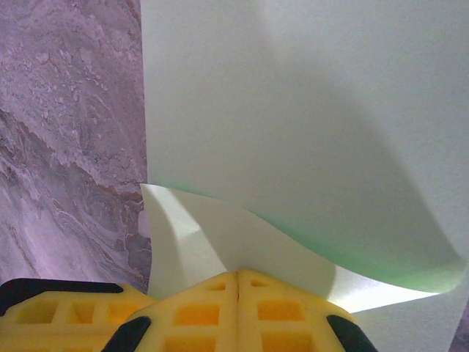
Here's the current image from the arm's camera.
the paper at (308, 132) from gripper fingertips: 5 cm
